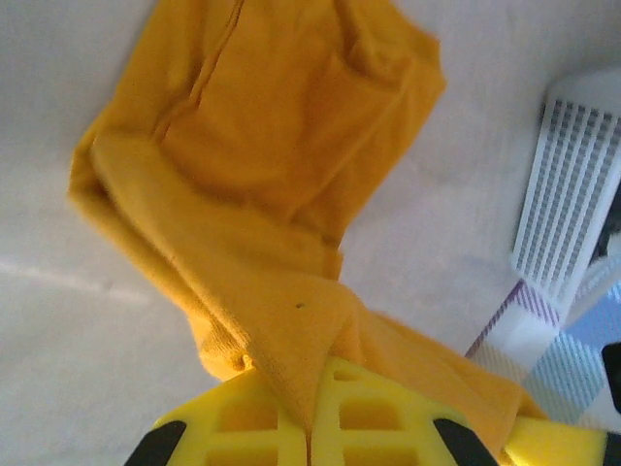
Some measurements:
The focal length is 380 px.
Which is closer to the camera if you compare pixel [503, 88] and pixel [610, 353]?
Pixel [610, 353]
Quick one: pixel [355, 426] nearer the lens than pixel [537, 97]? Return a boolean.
True
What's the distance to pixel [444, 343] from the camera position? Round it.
57 centimeters
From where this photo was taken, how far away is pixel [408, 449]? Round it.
6 centimeters
